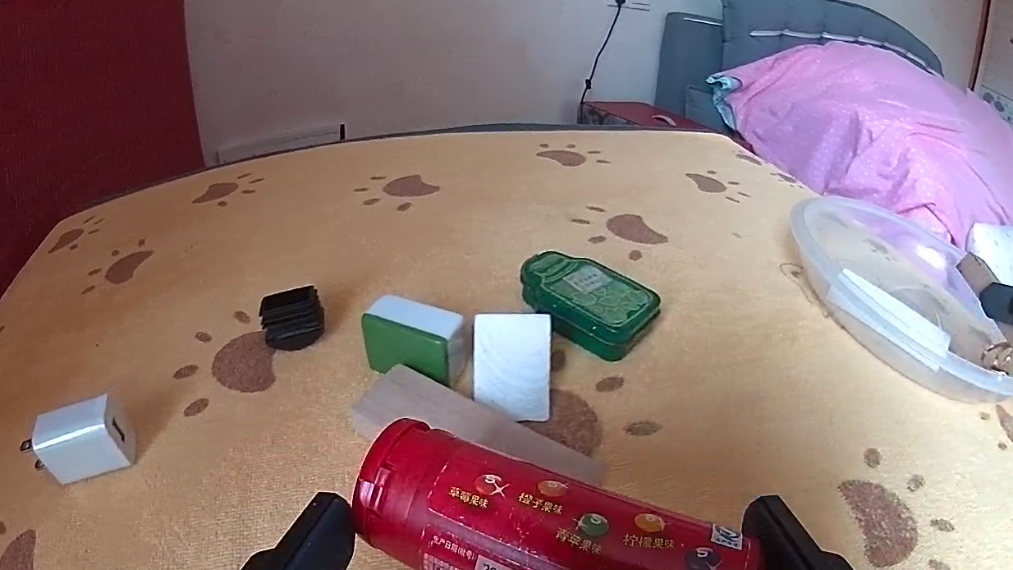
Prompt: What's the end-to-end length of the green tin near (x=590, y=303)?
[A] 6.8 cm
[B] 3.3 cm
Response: A

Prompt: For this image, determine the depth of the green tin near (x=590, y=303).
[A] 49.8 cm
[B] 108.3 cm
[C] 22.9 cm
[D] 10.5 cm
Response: C

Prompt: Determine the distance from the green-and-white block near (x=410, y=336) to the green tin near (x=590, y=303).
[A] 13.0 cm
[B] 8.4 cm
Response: B

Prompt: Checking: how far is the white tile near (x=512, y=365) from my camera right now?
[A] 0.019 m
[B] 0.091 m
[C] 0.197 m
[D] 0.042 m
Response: C

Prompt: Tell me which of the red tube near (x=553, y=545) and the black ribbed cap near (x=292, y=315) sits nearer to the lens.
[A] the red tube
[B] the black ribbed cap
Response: A

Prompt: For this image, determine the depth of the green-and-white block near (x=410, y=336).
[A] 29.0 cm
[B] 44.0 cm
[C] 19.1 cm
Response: C

